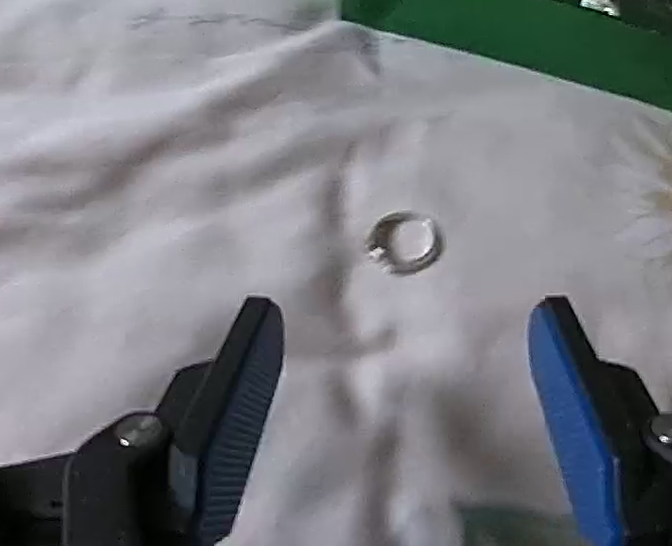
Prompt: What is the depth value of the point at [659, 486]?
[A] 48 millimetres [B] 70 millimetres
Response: [B]

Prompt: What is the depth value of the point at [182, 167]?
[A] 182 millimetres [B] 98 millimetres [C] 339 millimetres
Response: [A]

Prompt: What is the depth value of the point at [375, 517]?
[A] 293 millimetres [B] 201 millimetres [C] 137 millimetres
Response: [C]

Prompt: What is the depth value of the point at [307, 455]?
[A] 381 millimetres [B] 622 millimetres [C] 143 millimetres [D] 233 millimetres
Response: [C]

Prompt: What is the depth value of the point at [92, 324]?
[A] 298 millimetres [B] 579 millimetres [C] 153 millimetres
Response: [C]

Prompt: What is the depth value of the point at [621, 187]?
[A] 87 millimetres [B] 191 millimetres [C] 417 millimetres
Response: [B]

